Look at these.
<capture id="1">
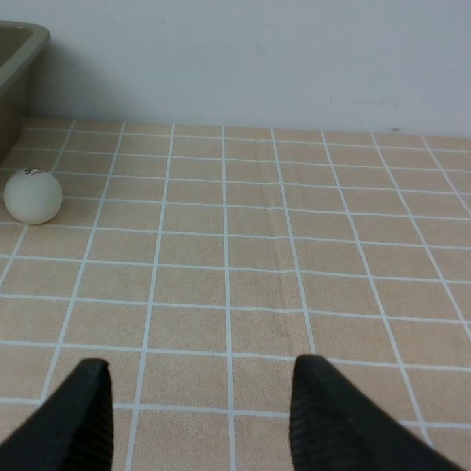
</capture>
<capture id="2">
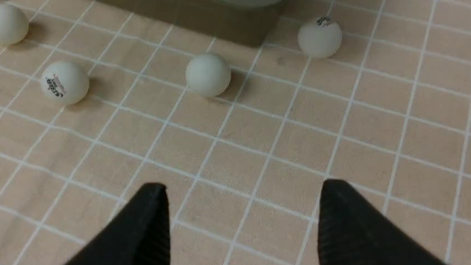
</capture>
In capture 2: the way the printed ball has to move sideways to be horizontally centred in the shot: left.
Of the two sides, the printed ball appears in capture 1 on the left.
